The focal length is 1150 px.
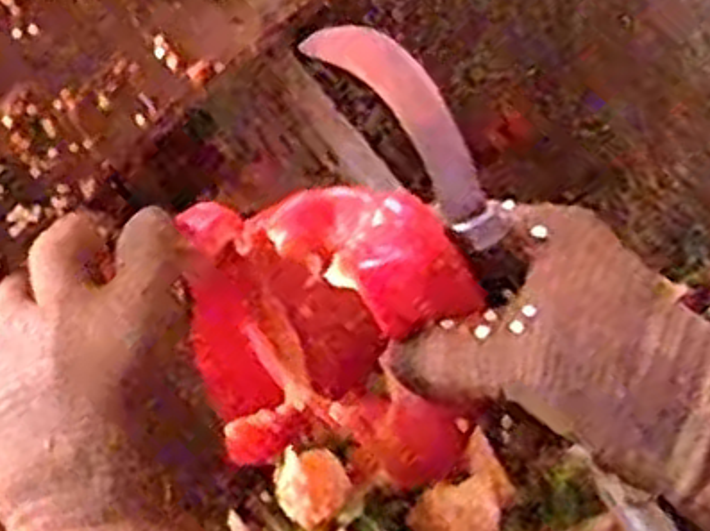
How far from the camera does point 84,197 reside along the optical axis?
0.550 metres

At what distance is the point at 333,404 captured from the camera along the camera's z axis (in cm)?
47.9

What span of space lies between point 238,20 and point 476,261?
223mm

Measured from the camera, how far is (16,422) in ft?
1.287

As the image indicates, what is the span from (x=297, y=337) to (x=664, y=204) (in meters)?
0.601

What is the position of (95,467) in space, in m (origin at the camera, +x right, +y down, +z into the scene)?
(-0.087, 0.068, 0.384)

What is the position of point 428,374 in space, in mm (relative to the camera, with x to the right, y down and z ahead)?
(25, 38, 424)

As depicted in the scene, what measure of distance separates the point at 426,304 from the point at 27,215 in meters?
0.224

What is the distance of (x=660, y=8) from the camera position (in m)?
1.081

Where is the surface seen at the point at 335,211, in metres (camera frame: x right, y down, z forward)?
(-0.008, -0.021, 0.445)

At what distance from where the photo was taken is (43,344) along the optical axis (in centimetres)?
39.3

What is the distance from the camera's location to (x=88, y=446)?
15.14 inches

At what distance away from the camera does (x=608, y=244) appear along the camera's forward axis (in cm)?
42.8

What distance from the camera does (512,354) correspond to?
40.9 cm

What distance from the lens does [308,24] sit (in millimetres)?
590

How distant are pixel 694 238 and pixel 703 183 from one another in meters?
0.047
